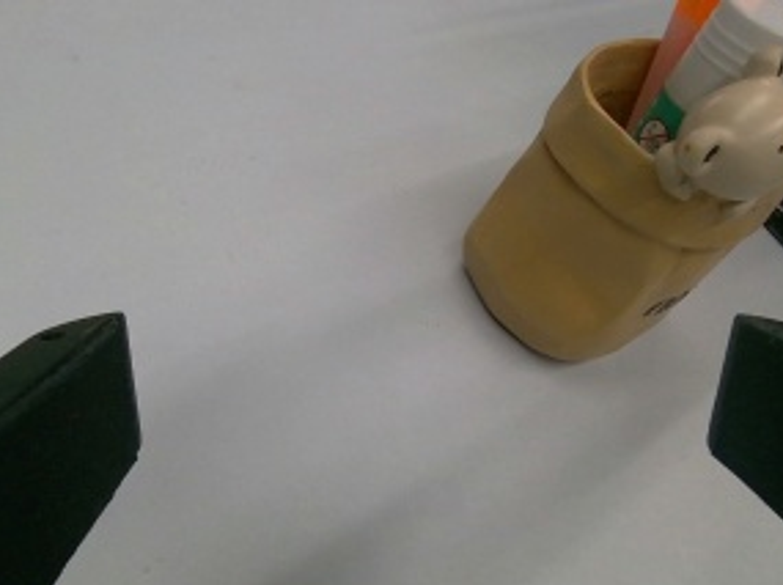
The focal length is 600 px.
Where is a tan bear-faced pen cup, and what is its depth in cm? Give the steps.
Pixel: (592, 251)
Opposite edges: (530, 145), (699, 277)
Size in the image = √((699 - 530)² + (277 - 145)²) = 214 px
Real size ≈ 6.2 cm
Depth = focal length · real size / size in the image = 600 · 6.2 / 214 = 17.4 cm
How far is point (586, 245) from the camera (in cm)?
16.9
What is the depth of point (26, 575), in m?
0.07
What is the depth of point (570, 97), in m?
0.16
